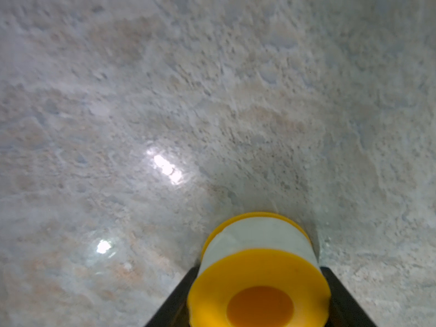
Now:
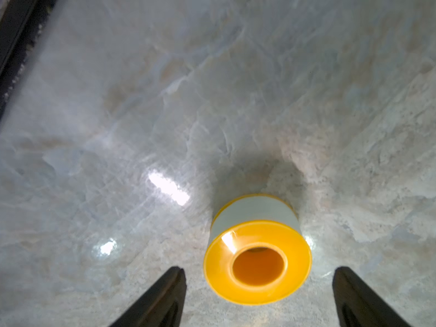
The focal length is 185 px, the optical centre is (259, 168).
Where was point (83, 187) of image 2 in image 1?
out of view
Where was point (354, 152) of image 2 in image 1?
out of view
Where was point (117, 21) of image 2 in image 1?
out of view
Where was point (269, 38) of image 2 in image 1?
out of view
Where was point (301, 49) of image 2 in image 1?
out of view
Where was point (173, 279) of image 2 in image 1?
on the gripper
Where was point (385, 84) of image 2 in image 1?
out of view
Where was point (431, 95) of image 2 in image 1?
out of view
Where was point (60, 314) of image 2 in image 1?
out of view
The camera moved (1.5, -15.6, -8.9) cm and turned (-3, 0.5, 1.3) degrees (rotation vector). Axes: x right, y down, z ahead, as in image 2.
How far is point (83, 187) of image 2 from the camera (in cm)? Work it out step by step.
Same point in image 1: out of view, so can't triangulate
Depth ≈ 10.7 cm
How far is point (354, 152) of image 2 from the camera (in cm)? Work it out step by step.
Same point in image 1: out of view, so can't triangulate
Depth ≈ 10.8 cm
